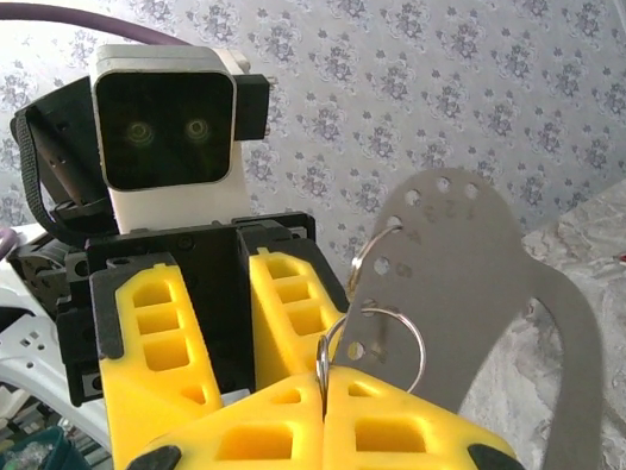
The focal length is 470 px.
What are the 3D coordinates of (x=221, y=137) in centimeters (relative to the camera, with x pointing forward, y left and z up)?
(16.0, 3.1, 3.4)

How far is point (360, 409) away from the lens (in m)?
0.074

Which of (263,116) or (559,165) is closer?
(263,116)

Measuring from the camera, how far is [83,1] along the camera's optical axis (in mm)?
605

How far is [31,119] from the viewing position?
0.208 m

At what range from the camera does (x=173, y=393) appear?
0.359ft

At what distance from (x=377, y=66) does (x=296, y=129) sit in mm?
147

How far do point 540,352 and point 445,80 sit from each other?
15.66 inches

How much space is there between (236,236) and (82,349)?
2.61 inches

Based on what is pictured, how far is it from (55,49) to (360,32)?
0.419 metres

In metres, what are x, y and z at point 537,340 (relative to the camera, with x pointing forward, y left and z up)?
(0.516, -0.250, -0.118)

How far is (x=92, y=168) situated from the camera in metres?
0.218

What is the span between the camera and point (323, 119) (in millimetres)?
676

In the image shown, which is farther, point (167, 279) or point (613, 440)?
point (613, 440)

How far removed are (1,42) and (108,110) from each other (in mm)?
635

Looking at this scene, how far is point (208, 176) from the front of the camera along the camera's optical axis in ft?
0.550

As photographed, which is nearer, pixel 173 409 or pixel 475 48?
pixel 173 409

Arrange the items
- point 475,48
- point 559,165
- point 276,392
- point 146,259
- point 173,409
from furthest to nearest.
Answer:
point 559,165
point 475,48
point 146,259
point 173,409
point 276,392

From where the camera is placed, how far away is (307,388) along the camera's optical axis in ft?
0.273

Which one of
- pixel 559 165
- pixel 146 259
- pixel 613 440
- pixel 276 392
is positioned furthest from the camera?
pixel 559 165

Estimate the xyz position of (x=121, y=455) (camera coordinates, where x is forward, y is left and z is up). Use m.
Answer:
(0.112, 0.045, -0.052)

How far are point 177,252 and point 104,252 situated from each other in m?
0.024

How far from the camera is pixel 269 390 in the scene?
0.083m
